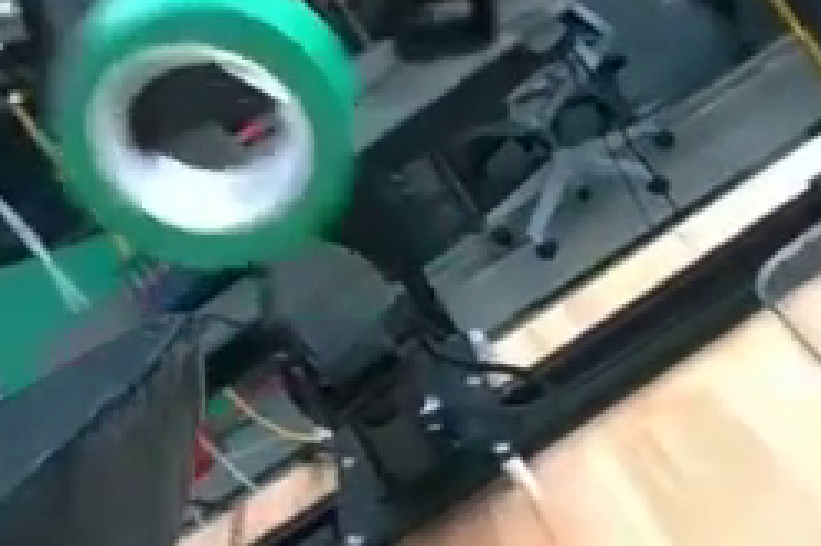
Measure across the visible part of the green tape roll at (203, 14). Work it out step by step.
Actual size ≈ 6.1 cm
Edge pixels: (57, 115), (352, 115)
Size in pixels = 352 - 57 = 295 px
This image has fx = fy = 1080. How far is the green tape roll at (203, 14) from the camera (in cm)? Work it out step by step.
Depth = focal length · actual size / size in pixels = 1080 · 6.1 / 295 = 22.3 cm
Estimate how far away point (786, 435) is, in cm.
55.7
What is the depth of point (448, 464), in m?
0.678
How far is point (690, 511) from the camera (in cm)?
54.6
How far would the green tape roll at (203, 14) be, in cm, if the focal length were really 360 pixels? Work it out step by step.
Depth = focal length · actual size / size in pixels = 360 · 6.1 / 295 = 7.4 cm
